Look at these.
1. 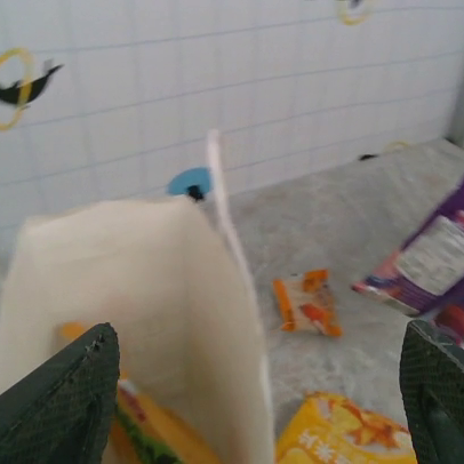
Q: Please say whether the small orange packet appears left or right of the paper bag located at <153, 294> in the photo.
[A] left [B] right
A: B
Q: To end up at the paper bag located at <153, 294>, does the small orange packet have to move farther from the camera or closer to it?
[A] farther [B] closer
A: B
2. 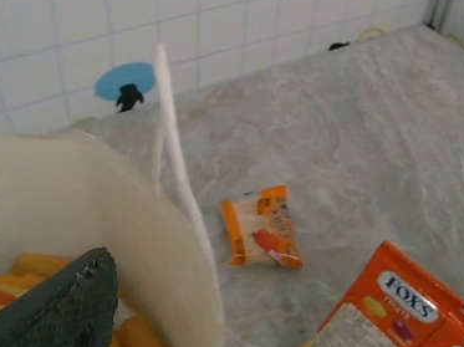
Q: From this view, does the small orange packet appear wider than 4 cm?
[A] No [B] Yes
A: B
